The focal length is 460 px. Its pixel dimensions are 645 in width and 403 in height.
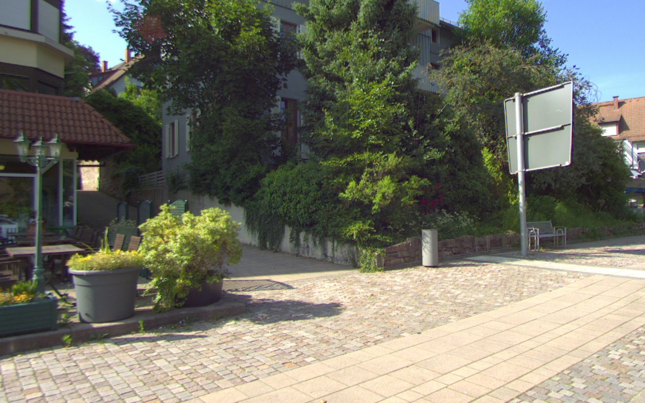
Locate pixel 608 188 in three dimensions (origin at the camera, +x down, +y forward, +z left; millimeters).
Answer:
(-585, 20320, -12954)

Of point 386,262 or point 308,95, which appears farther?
point 308,95

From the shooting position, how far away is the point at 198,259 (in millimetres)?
6094

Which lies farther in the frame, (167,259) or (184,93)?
(184,93)

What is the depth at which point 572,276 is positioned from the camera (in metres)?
8.38

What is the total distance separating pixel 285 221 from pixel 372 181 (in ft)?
9.48

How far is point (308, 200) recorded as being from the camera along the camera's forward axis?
11.2 metres

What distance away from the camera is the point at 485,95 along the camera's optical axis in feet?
59.2

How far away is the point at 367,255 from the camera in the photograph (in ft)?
32.9

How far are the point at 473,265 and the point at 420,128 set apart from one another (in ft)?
17.3

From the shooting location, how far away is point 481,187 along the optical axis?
13.7m

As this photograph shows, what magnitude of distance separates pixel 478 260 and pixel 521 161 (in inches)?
115

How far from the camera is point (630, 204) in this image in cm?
1982

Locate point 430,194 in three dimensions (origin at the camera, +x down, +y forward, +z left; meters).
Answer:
(-0.18, 12.75, -3.00)

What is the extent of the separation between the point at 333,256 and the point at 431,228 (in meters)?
2.45

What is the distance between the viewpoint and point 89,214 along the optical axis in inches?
804

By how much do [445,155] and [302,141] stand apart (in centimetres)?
457

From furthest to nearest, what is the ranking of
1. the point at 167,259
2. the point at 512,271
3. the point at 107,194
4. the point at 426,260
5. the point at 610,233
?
the point at 107,194
the point at 610,233
the point at 426,260
the point at 512,271
the point at 167,259

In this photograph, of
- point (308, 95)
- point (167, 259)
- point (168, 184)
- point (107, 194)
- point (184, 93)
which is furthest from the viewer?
point (107, 194)

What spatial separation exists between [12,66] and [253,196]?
30.0 ft

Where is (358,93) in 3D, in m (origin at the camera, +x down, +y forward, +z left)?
(-2.39, 10.59, -0.84)

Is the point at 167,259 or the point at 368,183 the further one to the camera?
the point at 368,183

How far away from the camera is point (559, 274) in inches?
338
